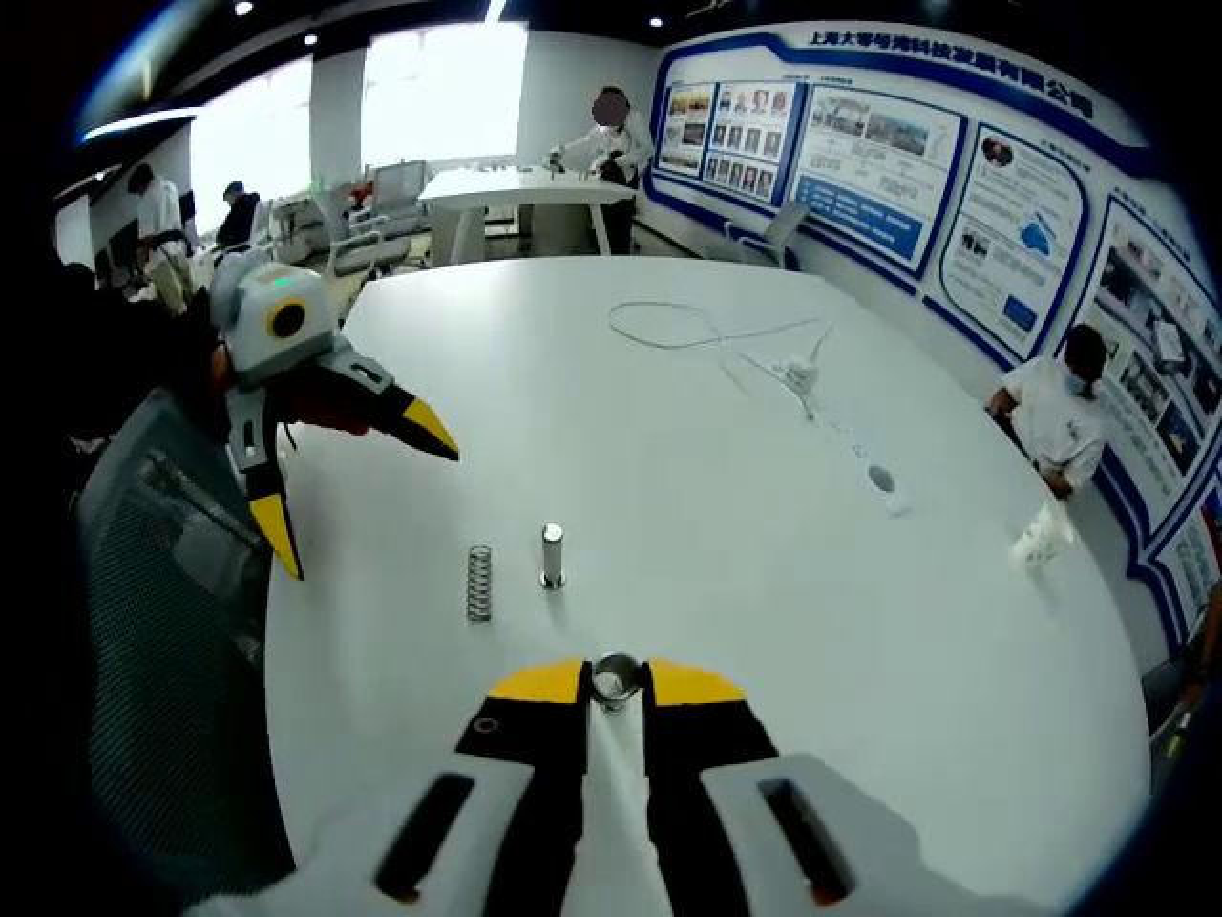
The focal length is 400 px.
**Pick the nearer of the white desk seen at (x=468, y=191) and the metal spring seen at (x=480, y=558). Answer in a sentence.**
Looking at the white desk seen at (x=468, y=191) and the metal spring seen at (x=480, y=558), the camera sits closer to the metal spring.

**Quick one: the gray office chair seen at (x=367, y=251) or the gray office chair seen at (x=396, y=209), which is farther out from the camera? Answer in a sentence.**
For the gray office chair seen at (x=396, y=209) versus the gray office chair seen at (x=367, y=251), the deeper object is the gray office chair seen at (x=396, y=209).

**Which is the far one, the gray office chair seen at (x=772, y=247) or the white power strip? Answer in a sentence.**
Comparing the white power strip and the gray office chair seen at (x=772, y=247), the more distant object is the gray office chair.

